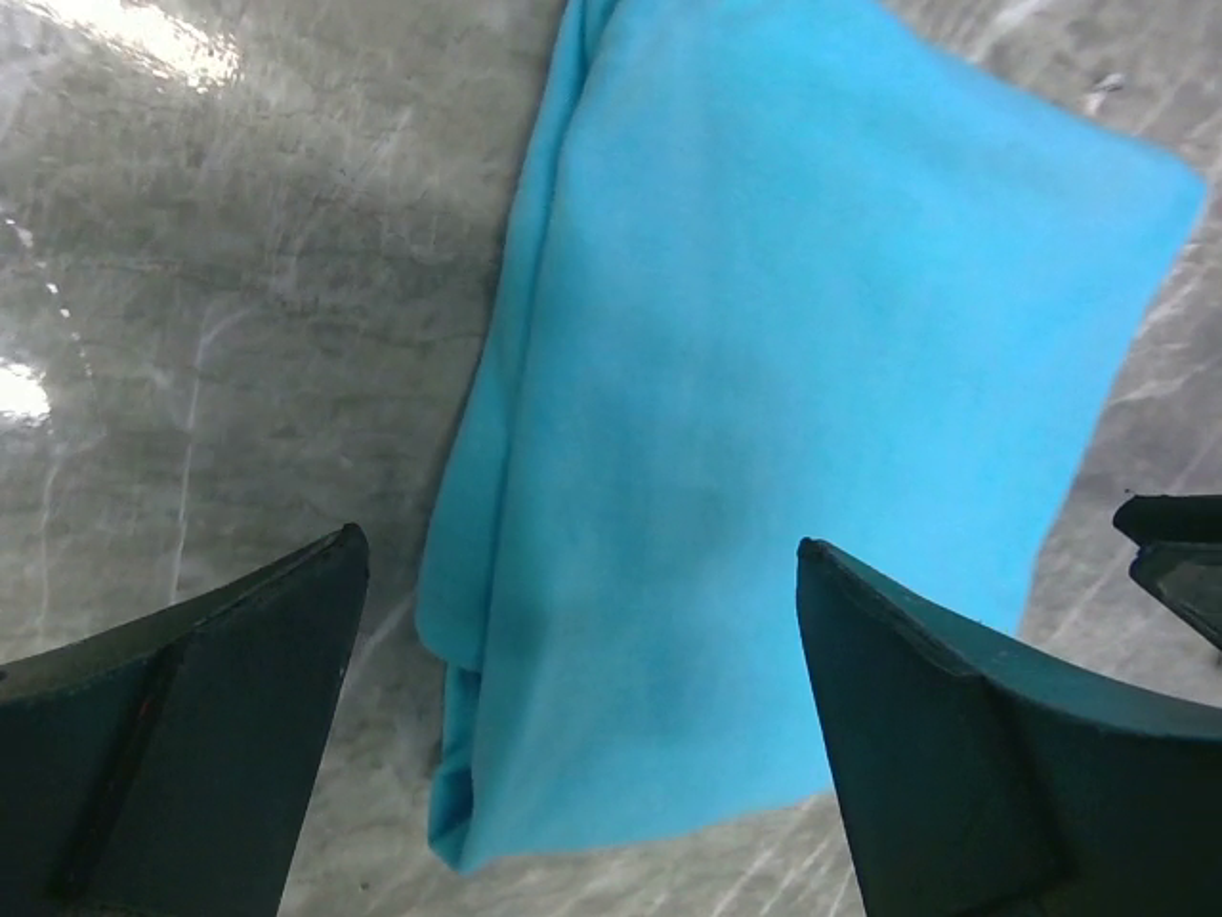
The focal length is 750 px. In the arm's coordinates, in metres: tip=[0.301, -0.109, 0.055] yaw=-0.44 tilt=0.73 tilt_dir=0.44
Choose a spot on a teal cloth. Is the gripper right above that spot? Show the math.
Teal cloth: at (829, 281)
Going straight down, the gripper lands at: (540, 518)
Error right in the picture ≈ 0.078 m
Error up in the picture ≈ 0.049 m
Picture right, in the arm's axes = (cos(yaw), sin(yaw)) = (cos(-0.44), sin(-0.44)) = (0.905, -0.426)
Picture up, in the arm's axes = (-sin(yaw), cos(yaw)) = (0.426, 0.905)
Move = error right · picture right + error up · picture up = 0.078 · (0.905, -0.426) + 0.049 · (0.426, 0.905) = (0.091, 0.011) m
Goal = tip + move = (0.301, -0.109) + (0.091, 0.011) = (0.392, -0.098) m
Distance to move = √(0.091² + 0.011²) = 0.092 m
Lined up (within 0.02 m)? 0.092 ≥ 0.02, so no
